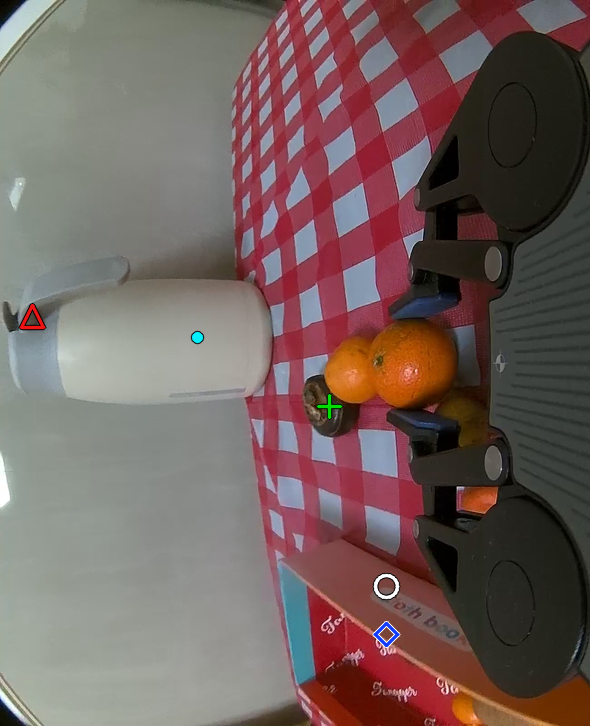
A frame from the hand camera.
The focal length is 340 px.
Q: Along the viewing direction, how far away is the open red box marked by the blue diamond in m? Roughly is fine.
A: 0.13m
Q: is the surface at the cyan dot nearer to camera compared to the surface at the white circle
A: no
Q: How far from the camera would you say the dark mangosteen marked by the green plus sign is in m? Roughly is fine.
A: 0.22m
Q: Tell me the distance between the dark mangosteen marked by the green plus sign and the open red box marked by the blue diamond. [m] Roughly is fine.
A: 0.14m
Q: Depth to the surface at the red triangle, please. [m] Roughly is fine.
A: 0.21m
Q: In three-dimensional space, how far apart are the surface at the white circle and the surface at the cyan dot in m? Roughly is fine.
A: 0.25m
